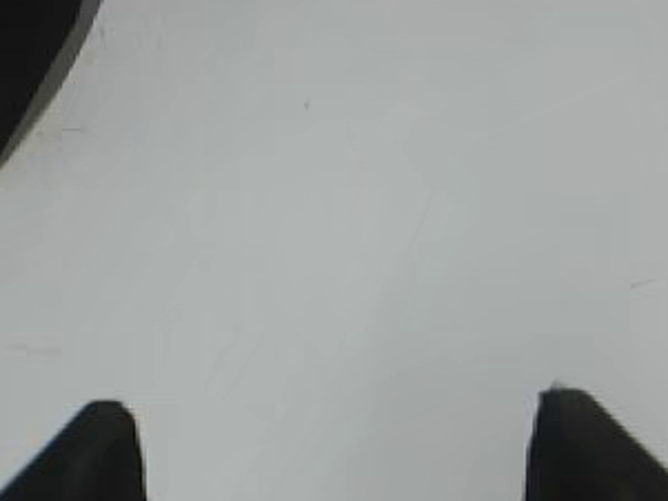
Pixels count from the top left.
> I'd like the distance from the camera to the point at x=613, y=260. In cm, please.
38.4cm
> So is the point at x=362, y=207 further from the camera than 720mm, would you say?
no
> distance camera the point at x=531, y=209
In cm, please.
39.6cm
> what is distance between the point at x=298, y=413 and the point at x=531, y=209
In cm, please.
11.6cm
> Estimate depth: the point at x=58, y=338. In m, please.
0.367m
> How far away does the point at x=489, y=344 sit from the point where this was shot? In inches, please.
14.4in
